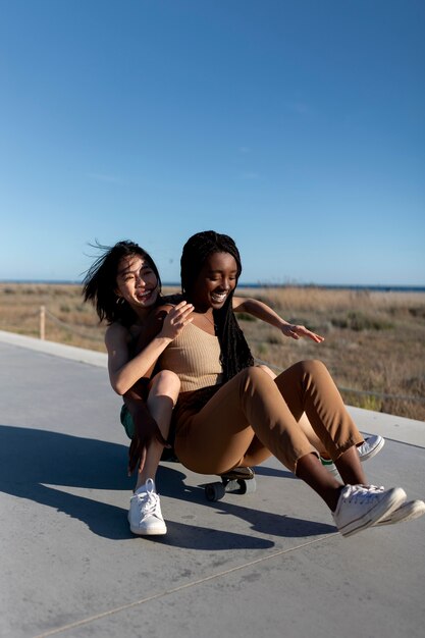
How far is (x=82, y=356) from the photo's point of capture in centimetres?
734

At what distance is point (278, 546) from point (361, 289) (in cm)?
2264

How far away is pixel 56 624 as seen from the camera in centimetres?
179

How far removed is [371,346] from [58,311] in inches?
633

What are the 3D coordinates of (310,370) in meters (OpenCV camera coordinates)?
(0.37, 0.19, 2.45)

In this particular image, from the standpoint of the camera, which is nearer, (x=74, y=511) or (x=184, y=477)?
(x=74, y=511)

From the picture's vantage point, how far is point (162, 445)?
8.40 feet

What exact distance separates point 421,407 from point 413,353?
6043 millimetres

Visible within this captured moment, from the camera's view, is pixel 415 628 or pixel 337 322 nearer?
pixel 415 628

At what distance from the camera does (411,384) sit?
7.36 m

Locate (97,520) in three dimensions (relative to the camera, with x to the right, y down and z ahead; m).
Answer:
(-0.46, 0.81, 2.58)

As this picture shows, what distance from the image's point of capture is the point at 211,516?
2662mm

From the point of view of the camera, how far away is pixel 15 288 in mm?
64875

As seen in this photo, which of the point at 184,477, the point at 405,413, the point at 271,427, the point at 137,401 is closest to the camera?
the point at 271,427

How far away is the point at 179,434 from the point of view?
2.65m

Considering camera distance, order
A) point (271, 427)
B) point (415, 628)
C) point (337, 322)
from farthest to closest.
point (337, 322) > point (271, 427) > point (415, 628)

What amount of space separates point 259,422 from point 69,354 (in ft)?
18.4

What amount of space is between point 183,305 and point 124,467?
1.18 meters

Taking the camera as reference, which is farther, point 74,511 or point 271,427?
point 74,511

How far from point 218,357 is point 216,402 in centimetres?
42

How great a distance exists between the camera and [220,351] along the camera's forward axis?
2877mm

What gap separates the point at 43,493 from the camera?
2.90 metres

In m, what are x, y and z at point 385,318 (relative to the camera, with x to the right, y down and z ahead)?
(5.09, -0.01, 18.97)
